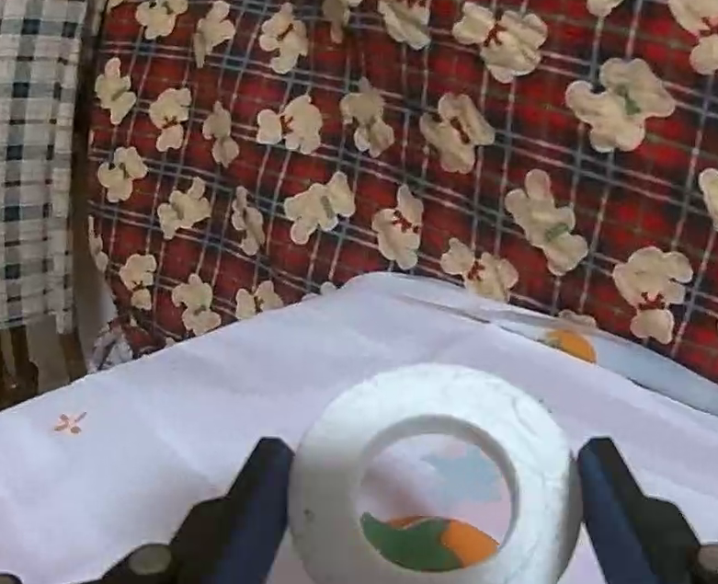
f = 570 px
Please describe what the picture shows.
A gripper holds a white ring-shaped object above a pale cloth with printed designs, with a red plaid fabric patterned with cream teddy bears behind it.
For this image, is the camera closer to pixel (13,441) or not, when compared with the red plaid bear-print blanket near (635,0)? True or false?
True
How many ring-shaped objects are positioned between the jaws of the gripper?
One ring-shaped object.
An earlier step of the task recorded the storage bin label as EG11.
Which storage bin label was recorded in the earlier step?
EG11
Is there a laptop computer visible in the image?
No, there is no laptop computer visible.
